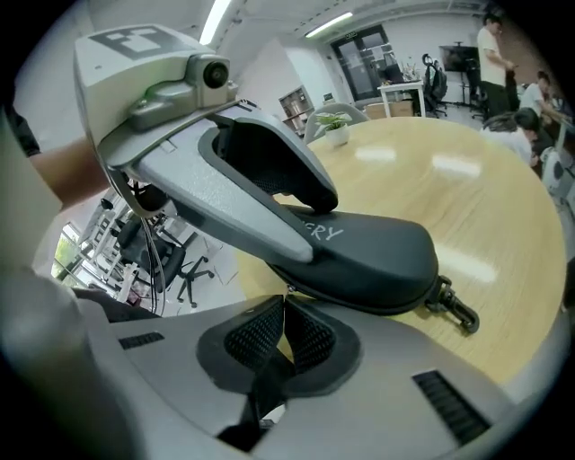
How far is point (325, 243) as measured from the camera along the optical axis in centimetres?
9.1

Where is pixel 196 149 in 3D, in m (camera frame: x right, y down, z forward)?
(-0.055, -0.049, 0.068)

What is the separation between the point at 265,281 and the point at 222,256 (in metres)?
1.754

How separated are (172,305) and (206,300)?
86.2cm

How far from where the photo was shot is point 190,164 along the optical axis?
0.206 ft

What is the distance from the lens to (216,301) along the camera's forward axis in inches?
48.67

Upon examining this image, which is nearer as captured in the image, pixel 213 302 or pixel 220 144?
pixel 220 144

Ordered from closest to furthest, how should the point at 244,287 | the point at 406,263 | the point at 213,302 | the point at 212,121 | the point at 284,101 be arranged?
the point at 406,263 < the point at 212,121 < the point at 244,287 < the point at 213,302 < the point at 284,101

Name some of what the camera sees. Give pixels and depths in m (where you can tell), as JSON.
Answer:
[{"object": "metal snap hook", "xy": [454, 308]}, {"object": "small potted plant", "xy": [334, 126], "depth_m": 0.278}]

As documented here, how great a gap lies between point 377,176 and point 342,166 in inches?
3.24

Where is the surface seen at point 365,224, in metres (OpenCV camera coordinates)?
(0.058, -0.003, 0.091)

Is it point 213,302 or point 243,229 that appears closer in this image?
point 243,229

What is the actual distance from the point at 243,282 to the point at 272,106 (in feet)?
15.988

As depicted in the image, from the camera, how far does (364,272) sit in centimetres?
6.9

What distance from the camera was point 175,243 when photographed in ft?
5.100

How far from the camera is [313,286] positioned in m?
0.081

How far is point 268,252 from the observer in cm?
7.7

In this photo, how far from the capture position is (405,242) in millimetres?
68
